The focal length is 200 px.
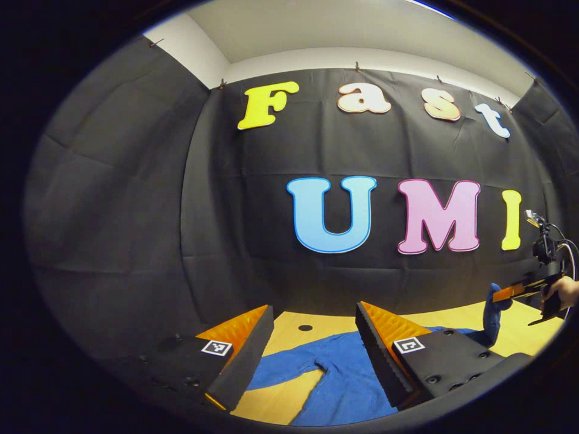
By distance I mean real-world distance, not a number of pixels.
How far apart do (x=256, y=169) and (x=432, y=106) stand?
83.9 centimetres

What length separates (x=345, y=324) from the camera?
603 millimetres

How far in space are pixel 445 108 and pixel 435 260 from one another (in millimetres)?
752

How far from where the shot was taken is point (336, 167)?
0.683 m

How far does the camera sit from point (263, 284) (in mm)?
800

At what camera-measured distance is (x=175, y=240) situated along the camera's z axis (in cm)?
69.4

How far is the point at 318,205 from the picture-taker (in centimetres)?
70.3

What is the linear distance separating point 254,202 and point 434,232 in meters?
0.724

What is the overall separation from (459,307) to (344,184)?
818 mm

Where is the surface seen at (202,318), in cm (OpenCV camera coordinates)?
(-40.6, 50.5, 68.9)

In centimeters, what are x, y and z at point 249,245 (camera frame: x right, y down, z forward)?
(-17.1, 13.5, 80.6)

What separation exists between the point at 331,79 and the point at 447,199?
780 mm

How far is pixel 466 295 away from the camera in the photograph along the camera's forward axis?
1.637 ft

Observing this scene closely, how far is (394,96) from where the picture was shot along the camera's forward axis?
1.892 ft

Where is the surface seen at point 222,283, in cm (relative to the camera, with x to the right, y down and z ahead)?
(-30.9, 33.4, 79.3)

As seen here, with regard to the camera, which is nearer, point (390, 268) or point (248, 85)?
point (390, 268)

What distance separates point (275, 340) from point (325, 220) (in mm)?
521

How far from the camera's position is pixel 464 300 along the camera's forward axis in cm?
50.3

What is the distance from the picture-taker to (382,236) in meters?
0.638

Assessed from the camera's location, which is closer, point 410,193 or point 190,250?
point 410,193

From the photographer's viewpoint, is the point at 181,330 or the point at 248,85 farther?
the point at 248,85
